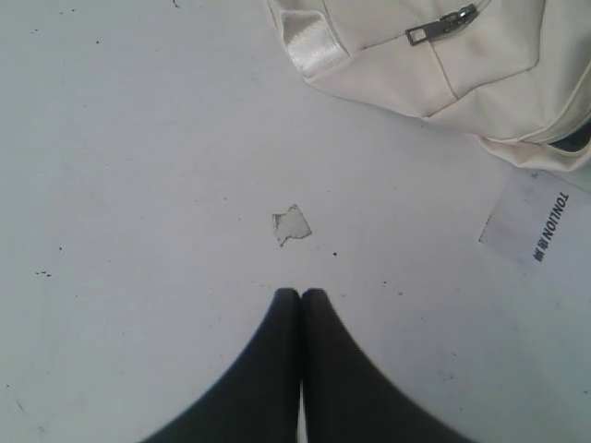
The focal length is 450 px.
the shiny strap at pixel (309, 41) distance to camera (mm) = 296
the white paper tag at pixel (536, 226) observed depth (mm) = 276
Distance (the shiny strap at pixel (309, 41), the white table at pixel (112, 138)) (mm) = 145
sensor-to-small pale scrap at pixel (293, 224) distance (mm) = 276
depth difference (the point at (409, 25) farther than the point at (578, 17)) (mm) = 60
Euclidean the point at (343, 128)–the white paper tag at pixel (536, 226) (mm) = 133
